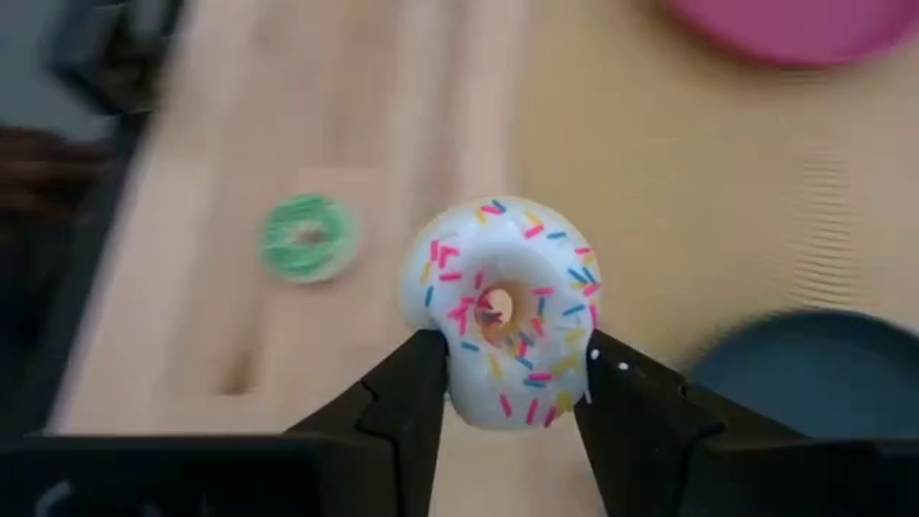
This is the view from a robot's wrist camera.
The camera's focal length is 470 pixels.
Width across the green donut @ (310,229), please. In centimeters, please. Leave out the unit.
5.1
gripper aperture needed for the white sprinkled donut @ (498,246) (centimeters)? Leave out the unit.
4.2
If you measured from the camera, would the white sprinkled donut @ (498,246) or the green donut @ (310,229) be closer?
white sprinkled donut
